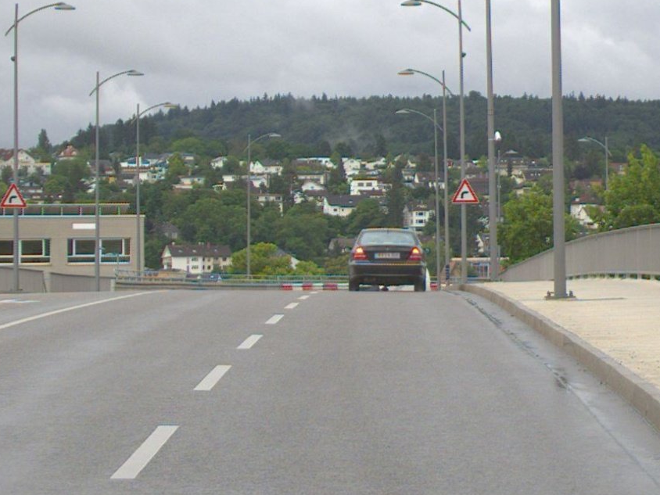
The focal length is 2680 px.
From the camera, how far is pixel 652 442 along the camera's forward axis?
48.7ft

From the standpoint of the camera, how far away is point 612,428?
15.8 meters

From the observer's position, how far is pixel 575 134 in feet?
118

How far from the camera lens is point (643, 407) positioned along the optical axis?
57.4 feet

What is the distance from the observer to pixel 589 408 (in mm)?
17734

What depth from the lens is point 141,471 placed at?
12.6 metres

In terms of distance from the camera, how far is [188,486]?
39.5ft

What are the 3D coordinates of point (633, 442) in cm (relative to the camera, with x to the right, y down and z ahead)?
(169, 108, 1488)

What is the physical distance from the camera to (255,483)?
1212 centimetres

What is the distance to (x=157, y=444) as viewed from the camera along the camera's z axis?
14388 mm
